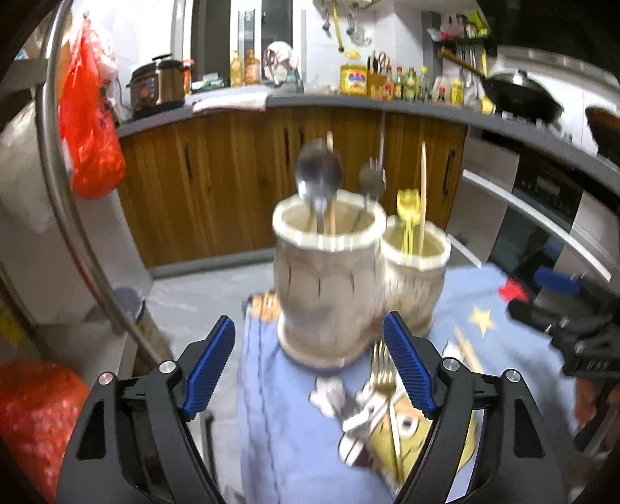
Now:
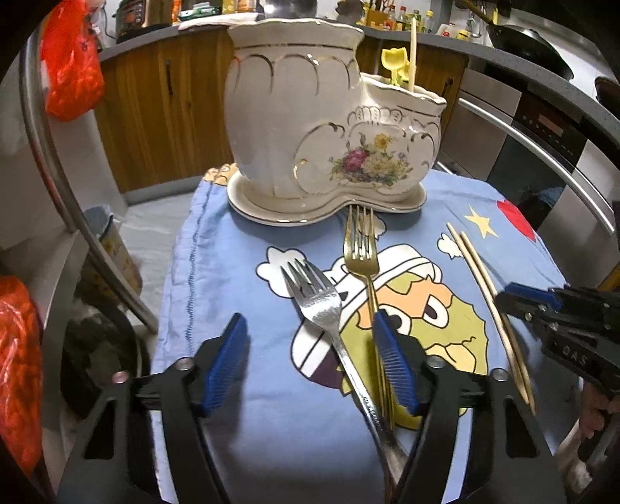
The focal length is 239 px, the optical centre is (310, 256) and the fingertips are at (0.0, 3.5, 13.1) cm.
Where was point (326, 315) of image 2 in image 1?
[359, 428]
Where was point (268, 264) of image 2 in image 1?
[317, 391]
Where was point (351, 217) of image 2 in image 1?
[376, 351]
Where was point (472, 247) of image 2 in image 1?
[471, 350]
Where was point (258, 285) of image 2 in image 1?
[312, 411]
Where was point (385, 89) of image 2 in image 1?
[401, 265]
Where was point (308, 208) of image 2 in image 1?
[344, 350]
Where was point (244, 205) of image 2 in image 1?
[294, 349]
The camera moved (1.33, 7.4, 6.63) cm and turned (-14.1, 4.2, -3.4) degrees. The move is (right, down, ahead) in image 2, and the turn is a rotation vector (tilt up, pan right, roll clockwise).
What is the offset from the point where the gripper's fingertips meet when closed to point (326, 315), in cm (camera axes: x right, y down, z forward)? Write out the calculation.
Same point in image 1: (359, 428)
Lens distortion: too large to triangulate
Depth by eye ~ 13.0 cm
Right of the camera = (x - centre x) * depth / focal length = (326 - 310) * 13.0 / 239 = 0.9 cm
Down from the camera = (y - centre y) * depth / focal length = (315 - 256) * 13.0 / 239 = 3.2 cm
From the fingertips = (right, down, depth) - fingertips = (0.9, 3.2, 13.0) - (0.0, 3.5, 13.1) = (0.9, -0.3, -0.1) cm
Between the fingers? yes
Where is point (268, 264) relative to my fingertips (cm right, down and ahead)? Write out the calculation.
Same point in image 1: (317, 391)
Lens distortion: too large to triangulate
Depth by eye ~ 16.6 cm
Right of the camera = (x - centre x) * depth / focal length = (268 - 310) * 16.6 / 239 = -2.9 cm
Down from the camera = (y - centre y) * depth / focal length = (264 - 256) * 16.6 / 239 = 0.6 cm
From the fingertips = (right, down, depth) - fingertips = (-2.9, 0.6, 16.6) - (0.0, 3.5, 13.1) = (-2.9, -2.9, 3.5) cm
Between the fingers? no
